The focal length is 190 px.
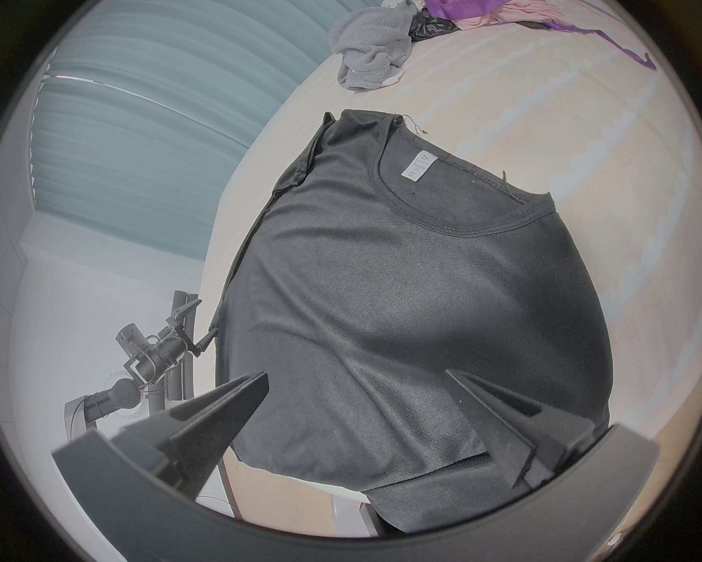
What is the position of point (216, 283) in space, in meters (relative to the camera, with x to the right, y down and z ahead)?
(-0.449, 0.007, 0.554)

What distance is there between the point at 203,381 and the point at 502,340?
798 millimetres

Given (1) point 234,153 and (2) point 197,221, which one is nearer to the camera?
(1) point 234,153

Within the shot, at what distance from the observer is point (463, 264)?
0.112 meters

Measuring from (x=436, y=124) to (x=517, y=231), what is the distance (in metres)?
0.139

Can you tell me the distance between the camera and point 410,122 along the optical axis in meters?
0.168

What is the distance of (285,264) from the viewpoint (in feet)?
0.821

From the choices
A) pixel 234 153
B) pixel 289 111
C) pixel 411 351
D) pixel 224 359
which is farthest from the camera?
pixel 234 153

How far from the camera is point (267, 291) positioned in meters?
0.268

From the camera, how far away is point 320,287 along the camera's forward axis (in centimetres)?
19.3

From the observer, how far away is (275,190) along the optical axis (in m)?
0.310

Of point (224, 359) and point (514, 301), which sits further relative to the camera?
point (224, 359)

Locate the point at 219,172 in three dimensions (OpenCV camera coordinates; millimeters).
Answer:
(-1107, -914, 1265)

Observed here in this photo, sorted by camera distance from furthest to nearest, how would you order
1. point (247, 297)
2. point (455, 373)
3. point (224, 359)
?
point (224, 359) > point (247, 297) > point (455, 373)

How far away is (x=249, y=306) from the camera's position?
305 millimetres

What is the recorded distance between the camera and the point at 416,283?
13.1 cm

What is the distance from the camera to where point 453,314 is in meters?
0.110

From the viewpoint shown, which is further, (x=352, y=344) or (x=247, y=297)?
(x=247, y=297)

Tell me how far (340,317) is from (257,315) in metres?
0.174

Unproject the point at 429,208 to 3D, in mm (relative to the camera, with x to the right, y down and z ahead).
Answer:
(62, -56, 136)

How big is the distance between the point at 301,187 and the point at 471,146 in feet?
0.776

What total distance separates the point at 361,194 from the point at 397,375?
0.169 metres

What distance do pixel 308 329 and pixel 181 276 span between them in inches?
101.78
